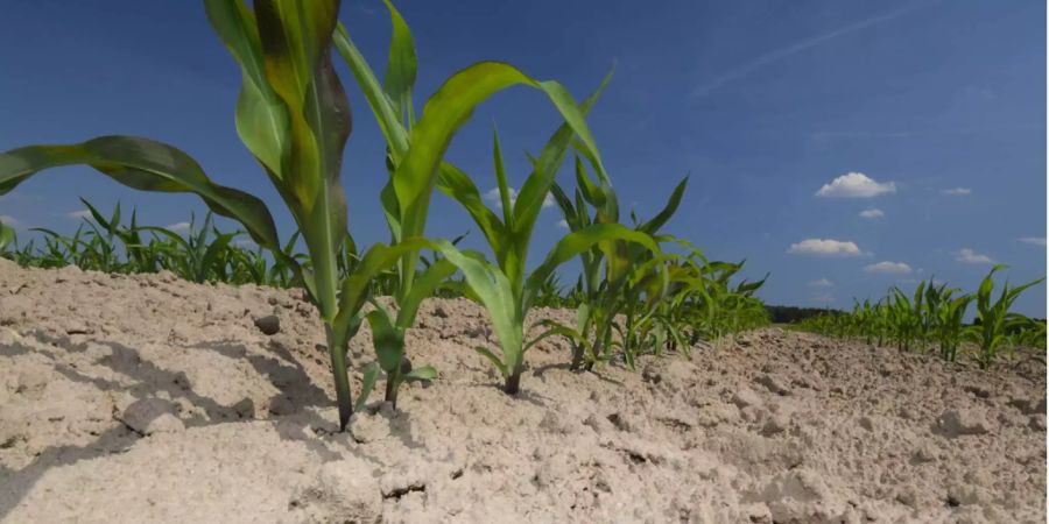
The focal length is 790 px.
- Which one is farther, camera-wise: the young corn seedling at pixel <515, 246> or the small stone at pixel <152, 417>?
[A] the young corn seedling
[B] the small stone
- A
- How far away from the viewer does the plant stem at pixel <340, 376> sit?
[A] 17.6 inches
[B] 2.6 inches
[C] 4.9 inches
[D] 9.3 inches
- A
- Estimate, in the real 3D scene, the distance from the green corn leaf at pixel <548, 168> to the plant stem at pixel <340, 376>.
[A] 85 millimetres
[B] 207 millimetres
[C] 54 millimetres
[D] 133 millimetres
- B
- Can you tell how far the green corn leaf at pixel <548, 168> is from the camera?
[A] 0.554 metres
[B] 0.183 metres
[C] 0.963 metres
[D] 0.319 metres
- A
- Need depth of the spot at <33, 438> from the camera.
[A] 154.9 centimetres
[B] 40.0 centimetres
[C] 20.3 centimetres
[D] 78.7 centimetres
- B
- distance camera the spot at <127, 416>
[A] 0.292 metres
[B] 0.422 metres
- B
